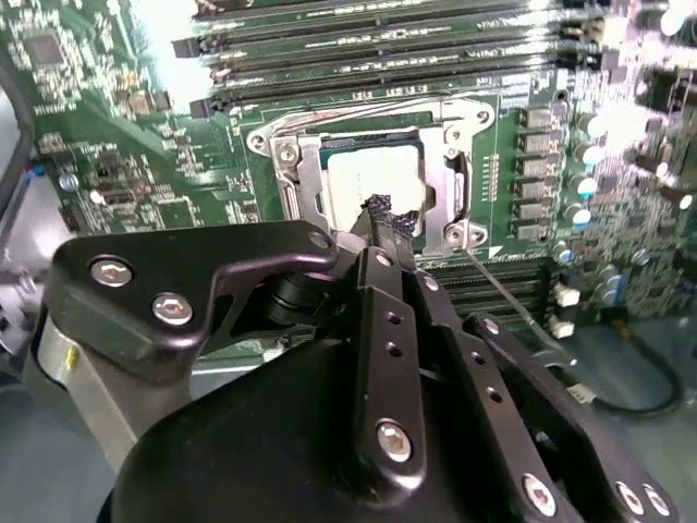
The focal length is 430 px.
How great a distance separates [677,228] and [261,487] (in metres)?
0.230

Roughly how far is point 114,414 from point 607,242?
219 mm

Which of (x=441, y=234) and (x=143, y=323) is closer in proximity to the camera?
(x=143, y=323)

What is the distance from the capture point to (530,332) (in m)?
0.230

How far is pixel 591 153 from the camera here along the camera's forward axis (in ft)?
0.583

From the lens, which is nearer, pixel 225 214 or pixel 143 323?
pixel 143 323

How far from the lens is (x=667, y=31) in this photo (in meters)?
0.156

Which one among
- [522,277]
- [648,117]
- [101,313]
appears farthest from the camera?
[522,277]

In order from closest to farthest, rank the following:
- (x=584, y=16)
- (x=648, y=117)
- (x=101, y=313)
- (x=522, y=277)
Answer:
(x=101, y=313)
(x=584, y=16)
(x=648, y=117)
(x=522, y=277)

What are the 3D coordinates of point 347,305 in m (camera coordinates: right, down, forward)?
(0.000, 0.011, 0.105)

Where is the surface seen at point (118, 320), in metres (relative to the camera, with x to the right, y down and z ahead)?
(-0.035, 0.009, 0.065)

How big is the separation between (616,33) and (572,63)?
0.016 meters

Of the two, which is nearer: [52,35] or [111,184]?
[52,35]

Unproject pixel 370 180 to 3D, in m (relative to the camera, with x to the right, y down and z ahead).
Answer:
(0.010, -0.033, 0.182)

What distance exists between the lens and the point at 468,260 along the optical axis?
0.699 feet

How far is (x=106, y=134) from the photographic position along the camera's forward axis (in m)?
0.181

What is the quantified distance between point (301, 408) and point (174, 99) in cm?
15.0

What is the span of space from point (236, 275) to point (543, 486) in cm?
6.7

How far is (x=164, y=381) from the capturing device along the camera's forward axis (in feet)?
0.232

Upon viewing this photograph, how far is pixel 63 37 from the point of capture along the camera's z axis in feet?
0.532

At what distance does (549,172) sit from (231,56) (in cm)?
14.1

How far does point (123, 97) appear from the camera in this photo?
173 millimetres

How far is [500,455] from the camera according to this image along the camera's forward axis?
6.8 cm
